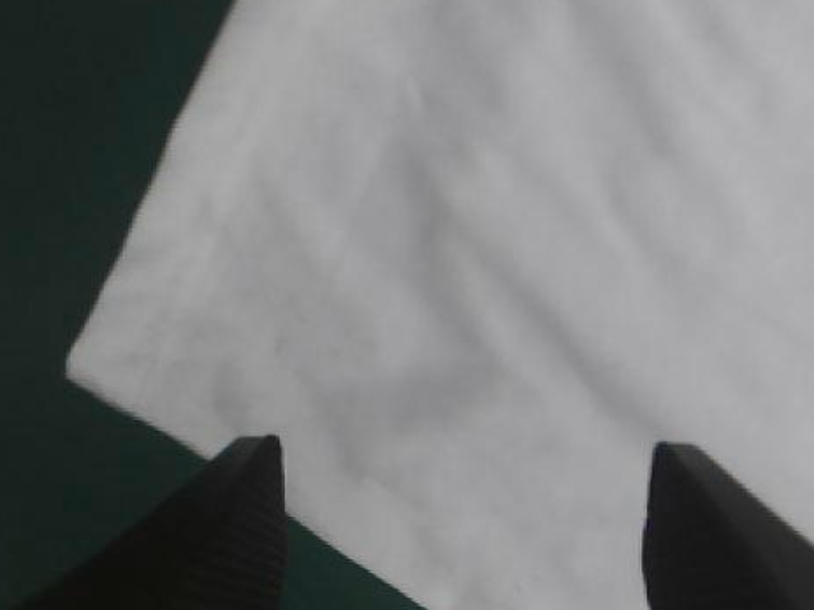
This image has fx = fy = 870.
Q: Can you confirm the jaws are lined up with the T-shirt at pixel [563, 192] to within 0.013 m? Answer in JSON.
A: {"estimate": false}
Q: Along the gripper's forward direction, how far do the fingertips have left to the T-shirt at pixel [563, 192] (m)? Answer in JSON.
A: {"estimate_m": 0.117}
